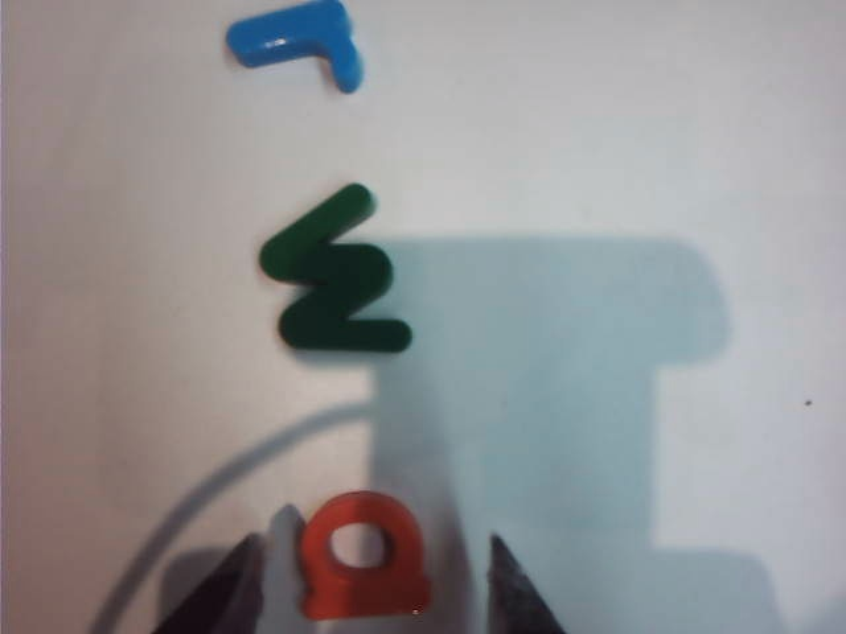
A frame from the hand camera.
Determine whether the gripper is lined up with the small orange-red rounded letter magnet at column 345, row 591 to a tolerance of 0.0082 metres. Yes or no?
No.
